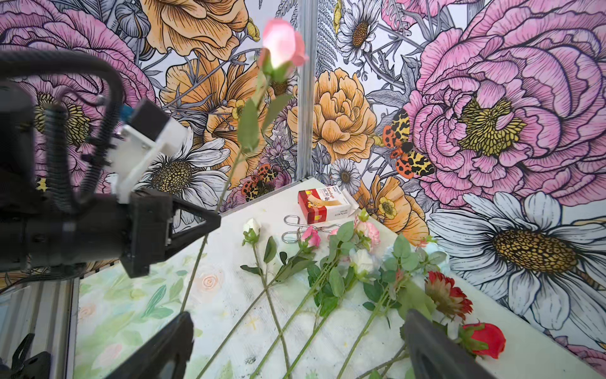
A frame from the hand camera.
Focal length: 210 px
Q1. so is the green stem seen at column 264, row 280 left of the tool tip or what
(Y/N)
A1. Y

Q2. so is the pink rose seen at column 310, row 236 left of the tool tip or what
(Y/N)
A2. N

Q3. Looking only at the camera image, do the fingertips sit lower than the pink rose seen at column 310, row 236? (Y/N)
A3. Y.

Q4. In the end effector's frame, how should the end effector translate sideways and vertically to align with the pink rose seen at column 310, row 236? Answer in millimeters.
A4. Right: 28 mm, down: 224 mm.

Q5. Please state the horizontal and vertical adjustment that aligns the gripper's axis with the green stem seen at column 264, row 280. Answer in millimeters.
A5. Left: 77 mm, down: 275 mm.

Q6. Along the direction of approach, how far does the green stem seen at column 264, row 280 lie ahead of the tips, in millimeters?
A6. Approx. 282 mm.

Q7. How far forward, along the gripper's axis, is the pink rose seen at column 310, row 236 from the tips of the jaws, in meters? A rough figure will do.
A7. Approximately 0.37 m.

